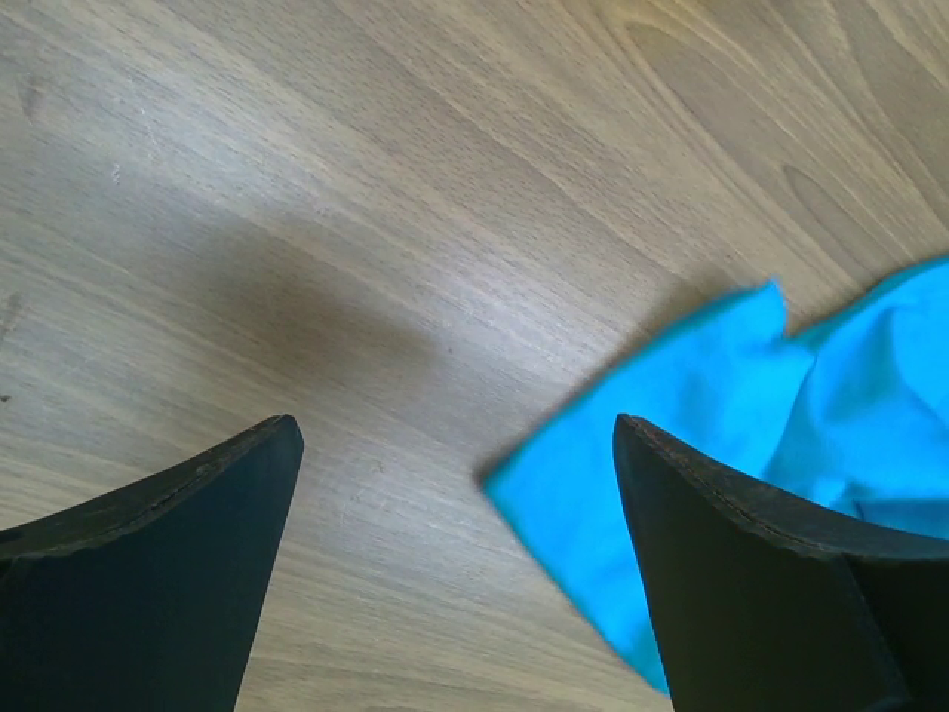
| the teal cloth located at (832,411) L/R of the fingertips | right |
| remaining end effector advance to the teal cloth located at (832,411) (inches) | 3.0 |
